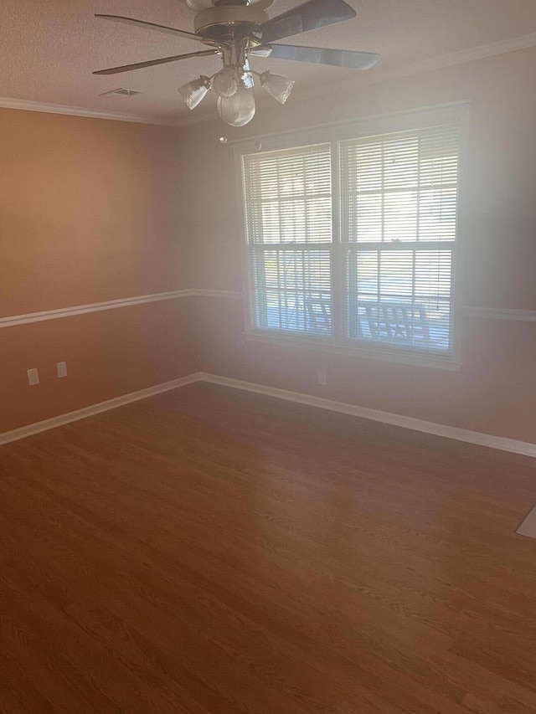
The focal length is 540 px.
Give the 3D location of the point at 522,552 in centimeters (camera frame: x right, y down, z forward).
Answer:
(116, 89, 245)

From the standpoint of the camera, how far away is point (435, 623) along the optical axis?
81.4 inches

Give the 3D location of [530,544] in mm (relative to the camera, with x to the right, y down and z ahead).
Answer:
(1224, 874, 2504)

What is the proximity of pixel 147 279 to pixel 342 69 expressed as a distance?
7.68ft

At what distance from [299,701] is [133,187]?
3936 millimetres

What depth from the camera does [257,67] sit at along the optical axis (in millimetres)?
3029

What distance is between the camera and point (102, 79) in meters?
3.22

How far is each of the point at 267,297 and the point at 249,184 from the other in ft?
3.06

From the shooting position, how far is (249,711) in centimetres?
173

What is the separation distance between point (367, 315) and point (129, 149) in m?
2.38

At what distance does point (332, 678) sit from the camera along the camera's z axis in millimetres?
1839

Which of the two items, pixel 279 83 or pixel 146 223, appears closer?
pixel 279 83

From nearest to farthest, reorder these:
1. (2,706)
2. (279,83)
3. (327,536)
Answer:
(2,706) → (279,83) → (327,536)

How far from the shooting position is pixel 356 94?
3625 mm

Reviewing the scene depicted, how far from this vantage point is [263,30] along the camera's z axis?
193 cm

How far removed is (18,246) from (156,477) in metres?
1.94

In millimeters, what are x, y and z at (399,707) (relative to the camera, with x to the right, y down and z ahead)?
(422, 1121, 1717)

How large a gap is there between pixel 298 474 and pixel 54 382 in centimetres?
211

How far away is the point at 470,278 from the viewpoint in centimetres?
337

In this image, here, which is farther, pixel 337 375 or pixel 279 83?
pixel 337 375

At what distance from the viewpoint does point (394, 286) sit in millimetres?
3758

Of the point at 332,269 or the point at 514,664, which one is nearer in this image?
the point at 514,664

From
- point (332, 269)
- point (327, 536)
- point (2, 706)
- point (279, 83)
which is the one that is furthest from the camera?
point (332, 269)
